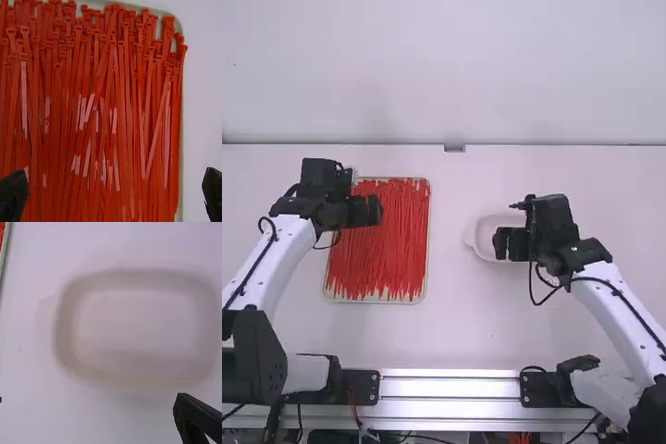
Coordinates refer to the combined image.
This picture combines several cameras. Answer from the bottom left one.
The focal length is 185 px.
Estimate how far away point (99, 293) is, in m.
0.259
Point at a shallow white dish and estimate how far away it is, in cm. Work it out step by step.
Position in the image: (137, 330)
Edge pixels: (54, 324), (219, 330)
Size in the image = sqrt((219 - 54)^2 + (330 - 324)^2) = 165 px
True size: about 21.1 cm
Depth = focal length * true size / size in the image = 185 * 21.1 / 165 = 23.7 cm
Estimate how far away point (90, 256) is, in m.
0.273
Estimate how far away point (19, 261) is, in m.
0.305
